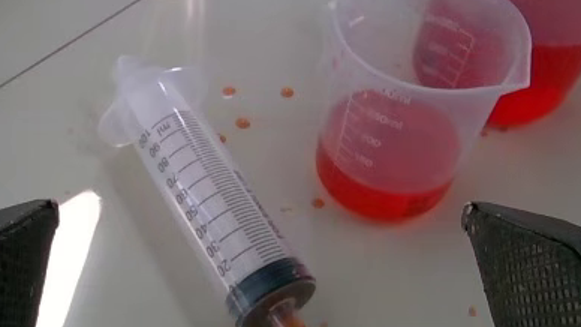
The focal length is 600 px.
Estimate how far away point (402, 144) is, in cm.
23.9
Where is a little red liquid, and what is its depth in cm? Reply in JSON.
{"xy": [385, 156], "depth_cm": 24.6}
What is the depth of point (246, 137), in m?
0.310
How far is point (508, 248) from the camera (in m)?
0.088
